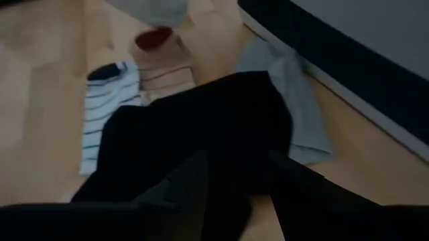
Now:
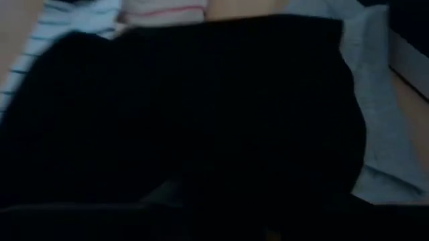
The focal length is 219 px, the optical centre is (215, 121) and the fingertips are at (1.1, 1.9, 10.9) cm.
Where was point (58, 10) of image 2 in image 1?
[97, 86]
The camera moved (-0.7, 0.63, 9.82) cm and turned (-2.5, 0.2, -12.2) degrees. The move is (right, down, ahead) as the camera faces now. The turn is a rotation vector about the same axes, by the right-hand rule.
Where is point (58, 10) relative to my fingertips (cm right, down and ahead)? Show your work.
Match in image 1: (97, 86)
Lens distortion: small
Without the rotation = (97, 86) rotated by (2.5, -0.2, 12.2) degrees = (106, 51)
Disparity in x = 106 - 58 = 48 px
Pixels from centre = 106 - 215 = -109 px
Depth = (focal length * move right - pixels from centre * move ahead) / disparity = (219 * (-0.7) - (-109) * 9.82) / 48 = (-153.3 - (-1070.38)) / 48 = 917.08 / 48 = 19.1 cm
Right of the camera: about -13.9 cm
Down from the camera: about -9.9 cm
Offset = (right, down, depth) - fingertips = (-13.9, -9.9, 19.1) - (1.1, 1.9, 10.9) = (-15.0, -11.8, 8.2) cm
Between the fingers? no
